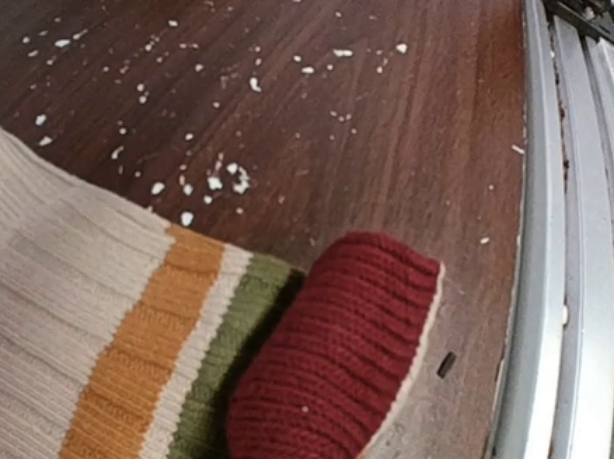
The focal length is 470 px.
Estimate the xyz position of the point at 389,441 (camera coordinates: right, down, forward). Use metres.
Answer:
(0.022, 0.055, 0.112)

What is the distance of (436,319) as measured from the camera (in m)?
0.134

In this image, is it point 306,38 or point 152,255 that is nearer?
point 152,255

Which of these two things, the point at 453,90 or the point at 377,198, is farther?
the point at 453,90

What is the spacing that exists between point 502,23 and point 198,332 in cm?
25.4

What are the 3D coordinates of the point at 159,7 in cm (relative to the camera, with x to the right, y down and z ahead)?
(-6.0, -9.2, 17.4)

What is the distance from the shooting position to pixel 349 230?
142 millimetres

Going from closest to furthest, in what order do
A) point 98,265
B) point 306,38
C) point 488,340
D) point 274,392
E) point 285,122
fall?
point 274,392 < point 98,265 < point 488,340 < point 285,122 < point 306,38

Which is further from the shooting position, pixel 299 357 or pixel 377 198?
pixel 377 198

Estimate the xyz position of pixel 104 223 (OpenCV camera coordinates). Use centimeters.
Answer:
(-5.2, -0.2, 11.3)

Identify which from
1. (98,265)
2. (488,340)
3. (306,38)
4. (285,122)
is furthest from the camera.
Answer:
(306,38)

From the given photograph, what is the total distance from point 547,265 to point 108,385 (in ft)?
0.490

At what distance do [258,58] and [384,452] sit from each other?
14.2cm

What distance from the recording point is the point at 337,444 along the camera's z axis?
0.074 metres

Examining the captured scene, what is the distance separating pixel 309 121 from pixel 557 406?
0.419ft

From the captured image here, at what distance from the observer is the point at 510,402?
128mm

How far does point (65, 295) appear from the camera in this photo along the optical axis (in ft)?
0.333

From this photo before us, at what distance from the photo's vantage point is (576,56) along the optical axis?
264mm

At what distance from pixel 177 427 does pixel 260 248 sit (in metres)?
0.056

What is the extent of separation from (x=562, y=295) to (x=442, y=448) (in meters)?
0.077

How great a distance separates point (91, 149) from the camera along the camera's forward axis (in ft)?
0.433

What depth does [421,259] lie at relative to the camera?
3.69 inches

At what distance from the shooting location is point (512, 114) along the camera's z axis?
0.201 m
